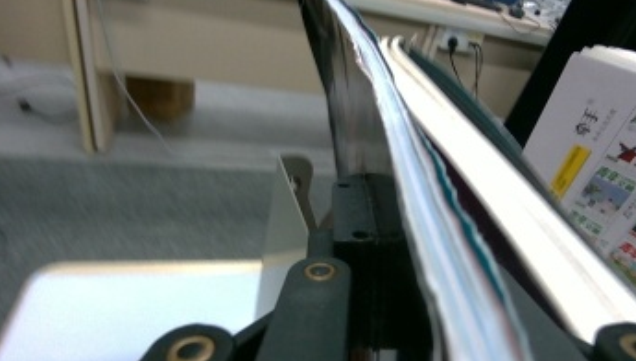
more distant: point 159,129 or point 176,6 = Point 159,129.
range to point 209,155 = 167 centimeters.
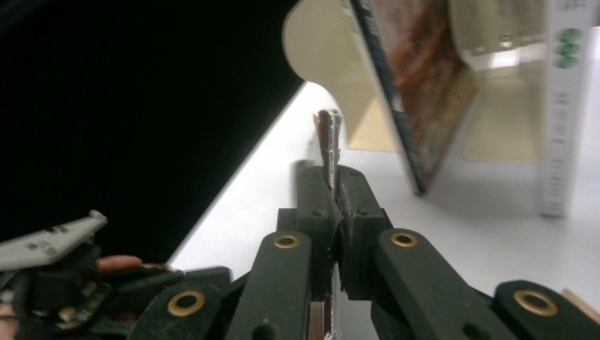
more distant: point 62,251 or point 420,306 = Point 62,251.
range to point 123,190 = 115 centimeters.
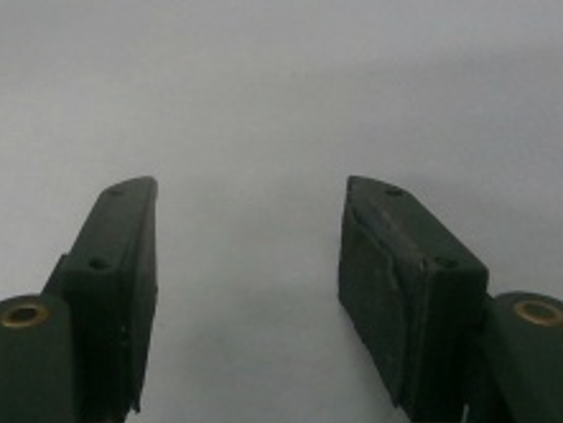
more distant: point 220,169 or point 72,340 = Point 220,169.
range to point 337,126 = 13 centimeters.
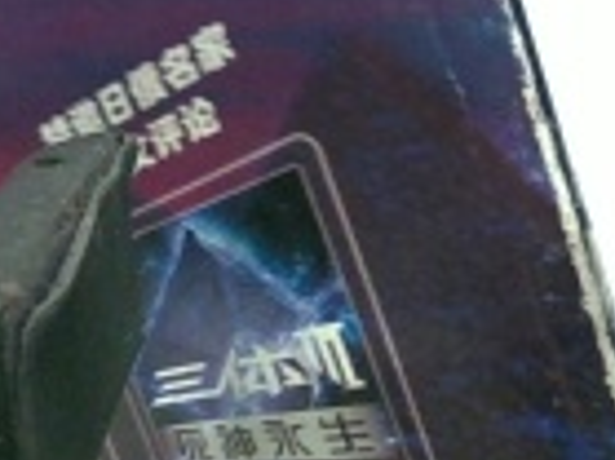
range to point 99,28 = 10 centimeters.
